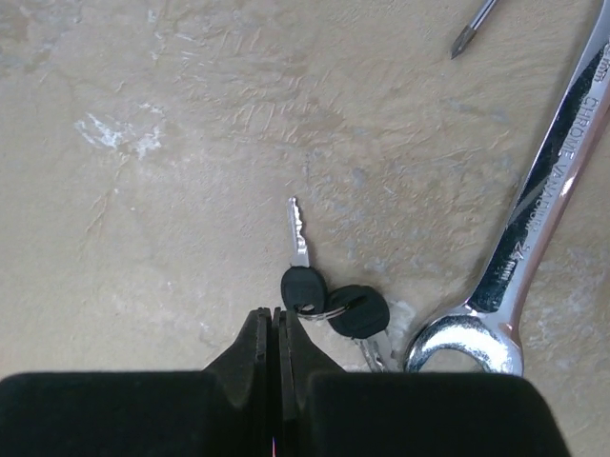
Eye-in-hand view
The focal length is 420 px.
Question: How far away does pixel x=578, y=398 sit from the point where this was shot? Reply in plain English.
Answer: In camera coordinates, pixel x=578, y=398 has a depth of 18.5 cm.

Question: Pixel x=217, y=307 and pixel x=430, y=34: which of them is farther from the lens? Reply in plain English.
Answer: As for pixel x=217, y=307 and pixel x=430, y=34, the farther away is pixel x=217, y=307.

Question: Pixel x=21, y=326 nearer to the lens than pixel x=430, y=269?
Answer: No

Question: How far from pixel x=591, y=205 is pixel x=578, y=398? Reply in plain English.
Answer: In the real scene, pixel x=578, y=398 and pixel x=591, y=205 are separated by 8.5 cm, point to point.

